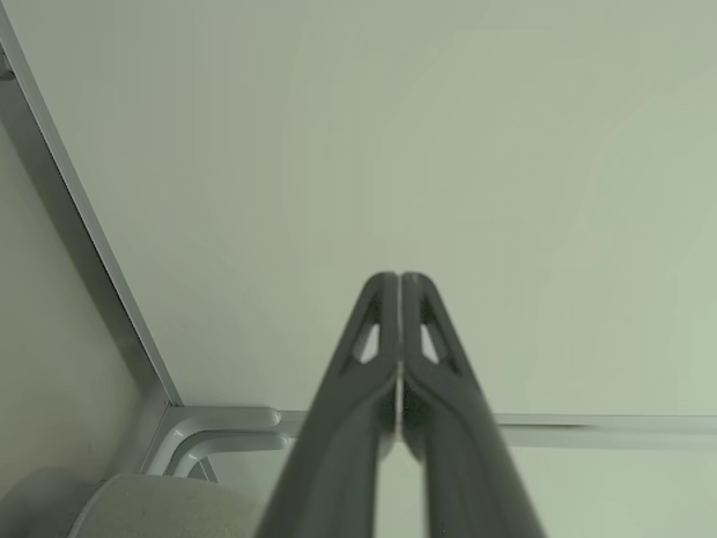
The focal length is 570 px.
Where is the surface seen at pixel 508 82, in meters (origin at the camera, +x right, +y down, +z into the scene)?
(0.147, -0.182, 0.536)

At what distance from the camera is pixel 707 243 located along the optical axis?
60.2 centimetres

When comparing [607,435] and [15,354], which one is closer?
[15,354]

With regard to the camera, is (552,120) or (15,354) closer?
(552,120)

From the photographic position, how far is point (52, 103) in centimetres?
61.1

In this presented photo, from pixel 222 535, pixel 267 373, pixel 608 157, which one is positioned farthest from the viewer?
pixel 267 373

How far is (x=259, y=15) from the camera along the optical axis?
0.528 m

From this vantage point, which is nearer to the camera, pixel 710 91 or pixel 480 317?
pixel 710 91

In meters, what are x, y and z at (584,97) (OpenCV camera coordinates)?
(0.221, -0.167, 0.531)

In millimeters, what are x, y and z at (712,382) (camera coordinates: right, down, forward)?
(478, 153, 728)

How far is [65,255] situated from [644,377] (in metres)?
0.803

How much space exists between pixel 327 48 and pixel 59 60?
28.1 cm

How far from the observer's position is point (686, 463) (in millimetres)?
804

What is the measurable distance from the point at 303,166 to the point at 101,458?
0.546 m

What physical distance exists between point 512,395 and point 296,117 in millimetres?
500

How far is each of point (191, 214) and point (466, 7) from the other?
1.270 ft

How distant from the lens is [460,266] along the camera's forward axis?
68.0 centimetres

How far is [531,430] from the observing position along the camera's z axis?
840 millimetres

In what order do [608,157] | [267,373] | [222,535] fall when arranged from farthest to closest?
[267,373], [222,535], [608,157]

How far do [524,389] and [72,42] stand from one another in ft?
2.308

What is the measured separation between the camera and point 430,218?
643 millimetres

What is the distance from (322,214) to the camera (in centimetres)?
65.7

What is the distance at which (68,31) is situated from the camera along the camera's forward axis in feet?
1.836
